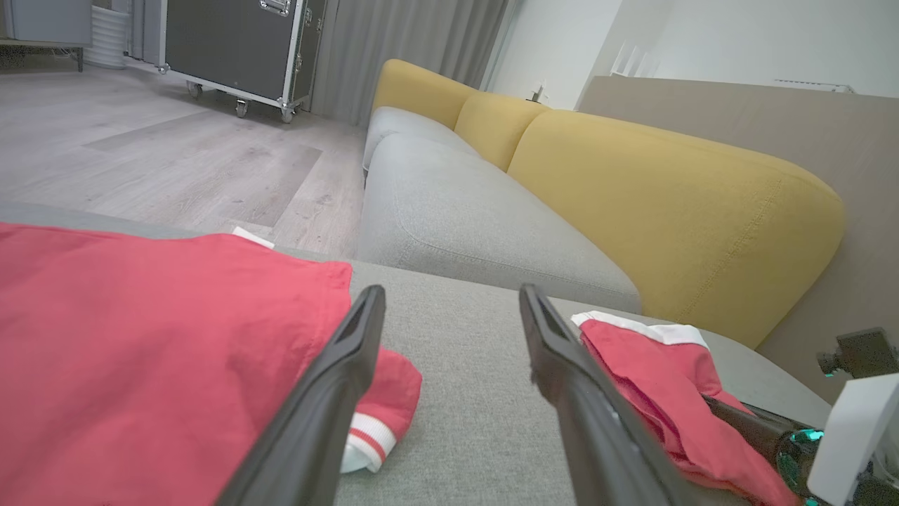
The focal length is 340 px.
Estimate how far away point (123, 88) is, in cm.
182.0
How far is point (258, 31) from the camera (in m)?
1.898
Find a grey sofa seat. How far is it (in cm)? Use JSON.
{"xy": [457, 223], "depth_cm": 62.1}
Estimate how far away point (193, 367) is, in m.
0.122
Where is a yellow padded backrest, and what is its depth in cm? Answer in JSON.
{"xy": [706, 215], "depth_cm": 68.2}
